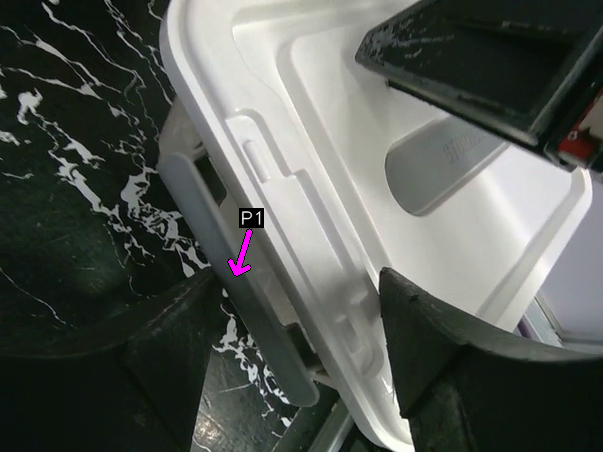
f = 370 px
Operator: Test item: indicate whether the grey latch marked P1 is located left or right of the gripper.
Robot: Easy: left.
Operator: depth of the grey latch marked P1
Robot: The depth is 0.138 metres.
